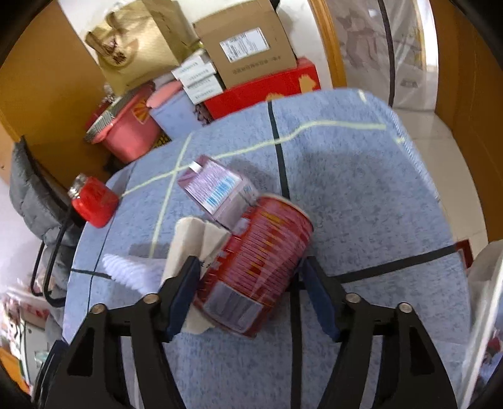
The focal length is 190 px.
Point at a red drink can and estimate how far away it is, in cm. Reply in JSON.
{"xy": [250, 273], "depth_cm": 9.9}
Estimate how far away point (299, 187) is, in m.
0.173
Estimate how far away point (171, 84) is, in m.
0.551
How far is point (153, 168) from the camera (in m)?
0.318
